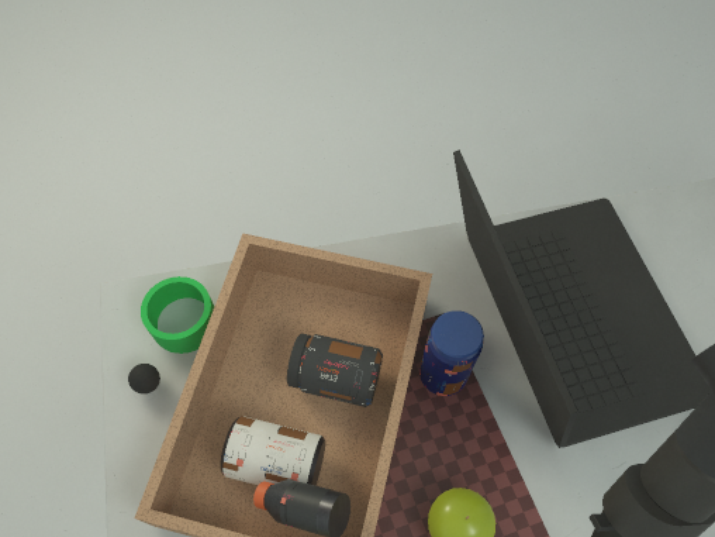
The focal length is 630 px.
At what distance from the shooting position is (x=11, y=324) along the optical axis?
1697 mm

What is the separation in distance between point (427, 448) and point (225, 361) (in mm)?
290

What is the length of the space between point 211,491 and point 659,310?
2.109 feet

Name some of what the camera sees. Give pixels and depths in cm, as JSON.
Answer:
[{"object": "bottle", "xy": [304, 506], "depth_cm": 63.9}, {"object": "can", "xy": [270, 453], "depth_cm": 69.9}, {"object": "jar", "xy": [451, 353], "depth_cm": 69.5}]

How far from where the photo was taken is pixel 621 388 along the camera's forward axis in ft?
2.65

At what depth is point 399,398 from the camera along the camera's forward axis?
0.73 meters

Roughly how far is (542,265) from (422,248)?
0.564 feet

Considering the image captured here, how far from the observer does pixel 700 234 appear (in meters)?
0.94

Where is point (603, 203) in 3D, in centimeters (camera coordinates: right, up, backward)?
(36.8, 9.6, -95.0)

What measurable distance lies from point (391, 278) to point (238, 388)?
24.9 cm

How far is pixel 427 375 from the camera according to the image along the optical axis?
0.78 metres

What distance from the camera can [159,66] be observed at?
216.8 cm

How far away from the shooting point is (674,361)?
0.83 m

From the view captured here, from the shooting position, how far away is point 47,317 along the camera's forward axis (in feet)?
5.60

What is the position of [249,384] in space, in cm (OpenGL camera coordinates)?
(-14.2, -15.3, -81.7)
